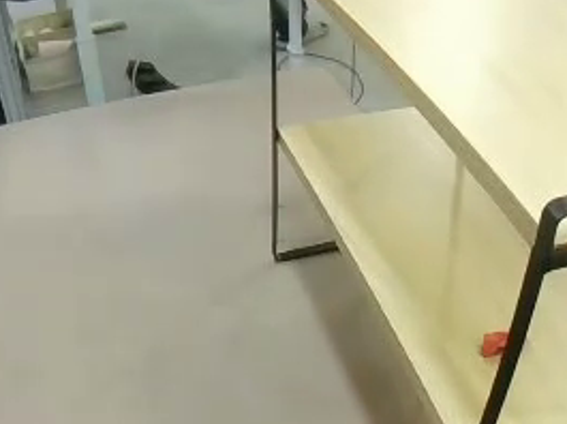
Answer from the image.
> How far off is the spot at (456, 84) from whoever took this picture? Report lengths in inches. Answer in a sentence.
I'd estimate 16.9 inches.
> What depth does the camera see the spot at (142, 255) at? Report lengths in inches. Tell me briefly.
Depth: 32.7 inches.
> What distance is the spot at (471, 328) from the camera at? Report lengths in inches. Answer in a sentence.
The camera is 20.8 inches from the spot at (471, 328).
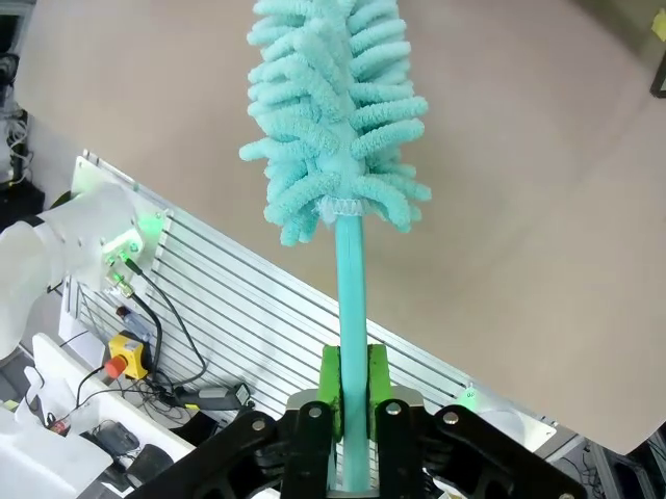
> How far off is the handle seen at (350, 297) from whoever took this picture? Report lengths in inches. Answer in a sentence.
I'd estimate 4.7 inches.
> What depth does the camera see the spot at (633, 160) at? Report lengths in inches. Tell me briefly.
Depth: 11.4 inches.
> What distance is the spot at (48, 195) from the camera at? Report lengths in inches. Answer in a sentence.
The camera is 62.3 inches from the spot at (48, 195).
